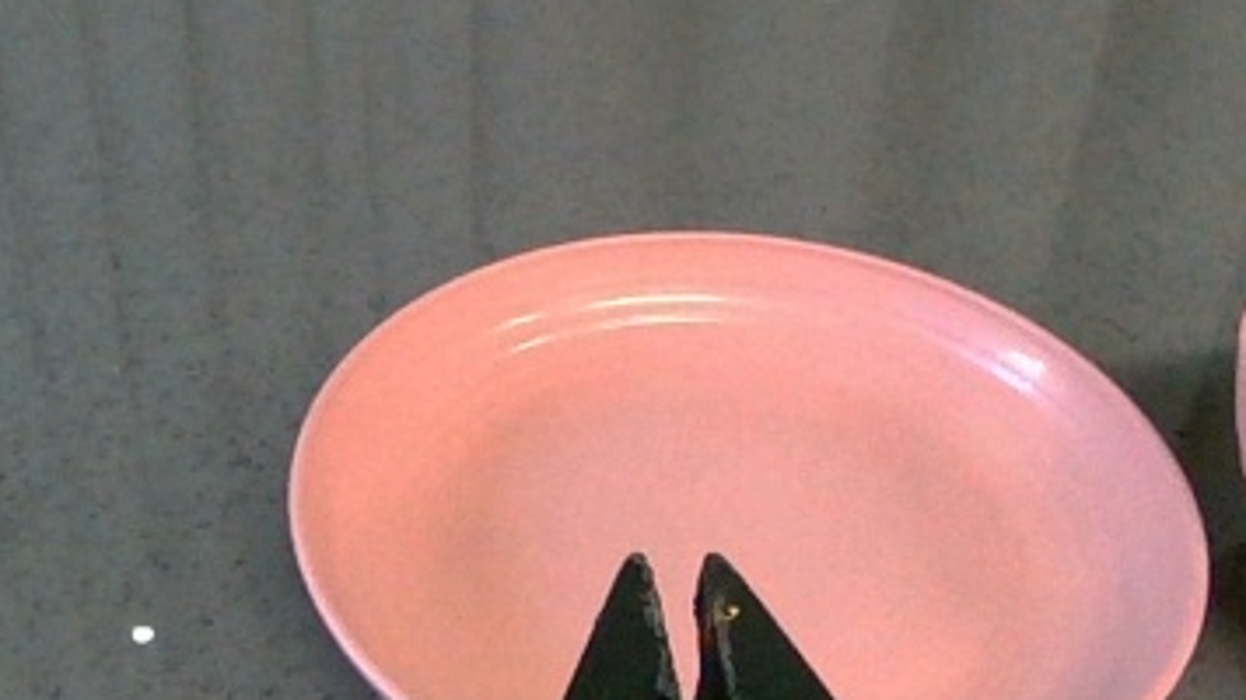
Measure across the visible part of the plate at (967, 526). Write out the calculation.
Physical size ≈ 19.0 cm
Edges: (291, 479), (1204, 568)
Size in pixels = sqrt((1204 - 291)^2 + (568 - 479)^2) = 917 px
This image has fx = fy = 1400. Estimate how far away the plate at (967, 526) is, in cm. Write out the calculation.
Distance = focal length * physical size / size in pixels = 1400 * 19.0 / 917 = 29.0 cm
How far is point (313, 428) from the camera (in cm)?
31.7
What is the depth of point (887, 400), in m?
0.36
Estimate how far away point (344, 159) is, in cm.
50.6
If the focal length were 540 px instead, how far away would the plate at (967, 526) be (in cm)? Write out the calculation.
Distance = focal length * physical size / size in pixels = 540 * 19.0 / 917 = 11.2 cm
